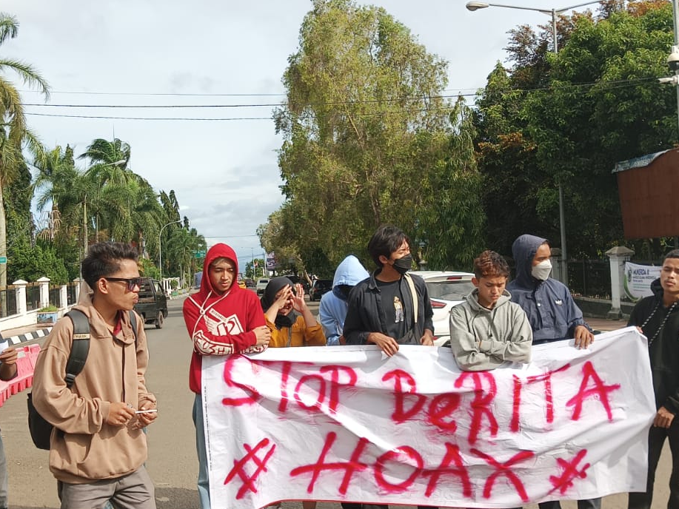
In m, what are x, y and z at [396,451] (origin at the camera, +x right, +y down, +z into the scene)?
(0.35, 1.23, 5.94)

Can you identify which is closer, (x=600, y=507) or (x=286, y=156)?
(x=600, y=507)

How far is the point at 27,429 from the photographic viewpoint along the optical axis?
36.3 feet

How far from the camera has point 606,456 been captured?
5.88 meters

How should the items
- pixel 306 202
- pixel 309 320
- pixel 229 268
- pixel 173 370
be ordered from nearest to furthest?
pixel 229 268 < pixel 309 320 < pixel 173 370 < pixel 306 202

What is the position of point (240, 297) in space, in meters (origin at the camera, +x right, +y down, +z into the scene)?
(-0.60, 0.26, 5.69)

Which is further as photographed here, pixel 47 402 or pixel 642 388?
pixel 642 388

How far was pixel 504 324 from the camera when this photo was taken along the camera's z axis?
19.1 ft

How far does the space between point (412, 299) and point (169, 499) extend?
2.58 meters

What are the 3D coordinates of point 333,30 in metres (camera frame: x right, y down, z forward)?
(-0.25, -8.99, 37.69)

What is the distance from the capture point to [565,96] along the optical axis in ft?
102

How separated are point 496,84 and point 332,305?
110ft

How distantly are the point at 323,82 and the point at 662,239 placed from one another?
1404cm

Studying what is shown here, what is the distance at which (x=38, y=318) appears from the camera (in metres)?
39.4

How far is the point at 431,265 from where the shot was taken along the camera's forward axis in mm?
42262

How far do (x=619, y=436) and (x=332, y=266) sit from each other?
46.8 meters

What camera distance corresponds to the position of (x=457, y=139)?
37179 mm

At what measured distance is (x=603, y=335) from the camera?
19.8 feet

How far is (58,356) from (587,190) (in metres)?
30.1

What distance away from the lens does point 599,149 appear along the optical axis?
3118cm

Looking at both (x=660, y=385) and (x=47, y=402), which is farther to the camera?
(x=660, y=385)

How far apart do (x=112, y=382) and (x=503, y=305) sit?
2619mm

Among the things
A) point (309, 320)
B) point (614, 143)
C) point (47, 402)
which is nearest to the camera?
point (47, 402)
